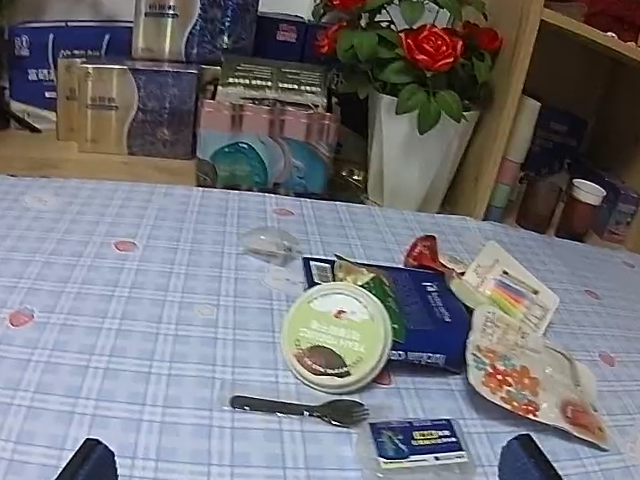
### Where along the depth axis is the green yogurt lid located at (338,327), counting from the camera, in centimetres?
It's about 40.3 centimetres away.

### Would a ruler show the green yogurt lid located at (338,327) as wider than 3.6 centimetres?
Yes.

